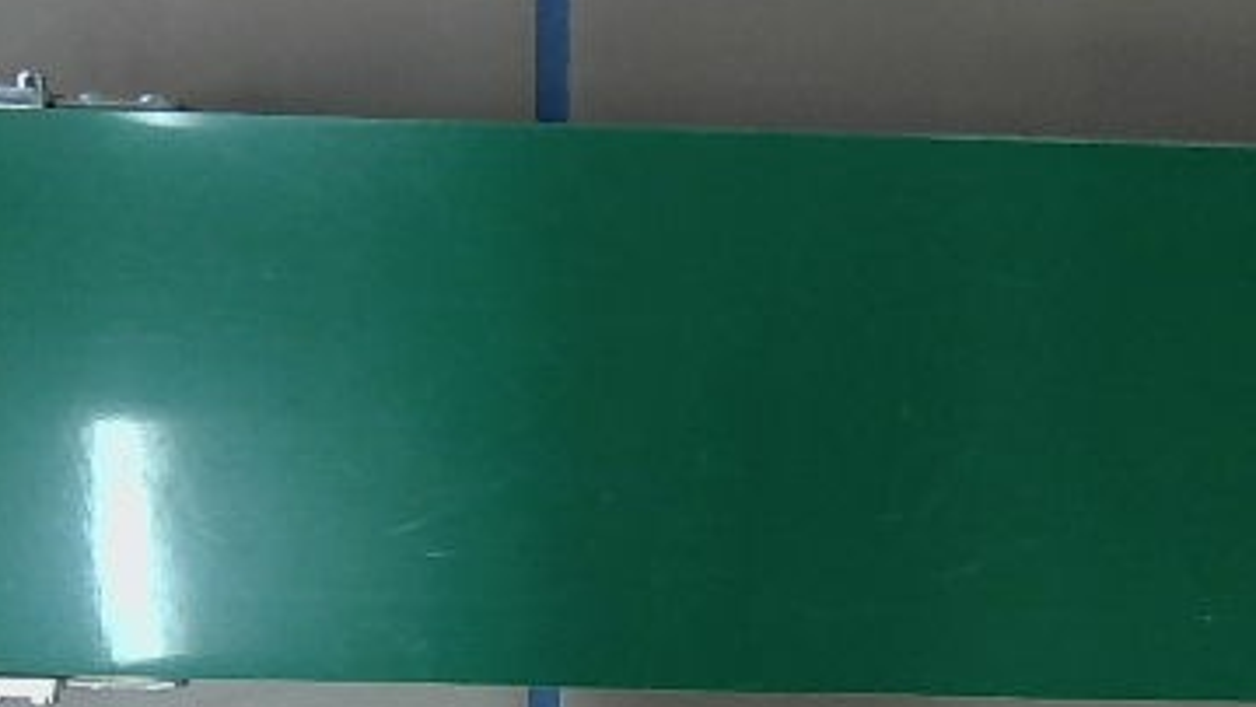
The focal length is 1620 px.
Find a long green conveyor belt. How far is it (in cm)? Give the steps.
Position in the image: (145, 393)
Opposite edges: (699, 689), (710, 133)
Size in the image = √((710 - 699)² + (689 - 133)²) = 556 px
True size ≈ 14.8 cm
Distance from the camera = focal length · true size / size in the image = 1620 · 14.8 / 556 = 43.1 cm
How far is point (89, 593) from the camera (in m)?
0.435
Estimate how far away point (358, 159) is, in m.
0.418
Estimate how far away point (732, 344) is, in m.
0.428
